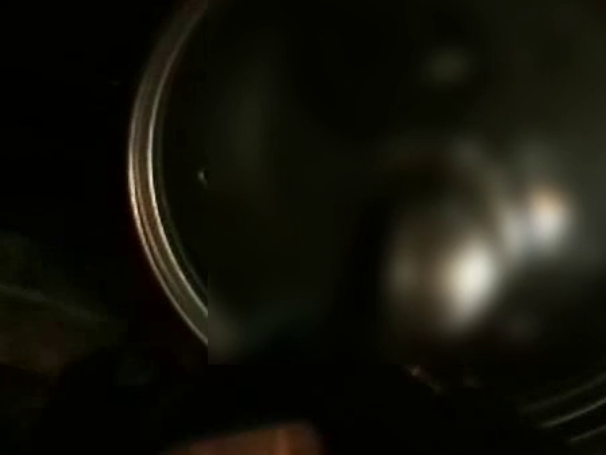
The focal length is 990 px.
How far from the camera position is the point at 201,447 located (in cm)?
11.6

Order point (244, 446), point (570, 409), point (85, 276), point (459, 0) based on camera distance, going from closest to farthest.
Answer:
point (244, 446)
point (459, 0)
point (570, 409)
point (85, 276)

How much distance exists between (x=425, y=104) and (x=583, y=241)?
67 mm

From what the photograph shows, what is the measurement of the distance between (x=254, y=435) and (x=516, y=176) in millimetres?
203

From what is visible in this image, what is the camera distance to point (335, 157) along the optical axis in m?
0.315

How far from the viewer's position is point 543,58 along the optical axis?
0.933 feet

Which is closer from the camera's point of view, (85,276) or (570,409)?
(570,409)

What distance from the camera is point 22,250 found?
0.474 metres

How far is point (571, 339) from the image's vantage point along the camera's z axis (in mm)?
322

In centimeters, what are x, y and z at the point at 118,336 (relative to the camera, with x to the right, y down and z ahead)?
(-8.1, 4.8, 47.3)

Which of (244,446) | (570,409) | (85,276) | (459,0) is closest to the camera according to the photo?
(244,446)

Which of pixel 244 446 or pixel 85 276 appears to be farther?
pixel 85 276

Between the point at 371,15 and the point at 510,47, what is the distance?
0.139ft

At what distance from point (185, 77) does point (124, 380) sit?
20.6 centimetres

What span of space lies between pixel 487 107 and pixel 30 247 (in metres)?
0.251

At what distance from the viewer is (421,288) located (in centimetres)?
32.3

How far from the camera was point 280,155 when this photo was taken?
12.53 inches

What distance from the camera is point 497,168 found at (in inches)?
11.97

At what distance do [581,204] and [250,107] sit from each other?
0.108 metres

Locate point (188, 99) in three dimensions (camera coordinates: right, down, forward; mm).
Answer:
(-34, -40, 311)

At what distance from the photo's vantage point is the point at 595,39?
0.276 m

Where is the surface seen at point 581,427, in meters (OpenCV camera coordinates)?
(0.094, 0.068, 0.333)
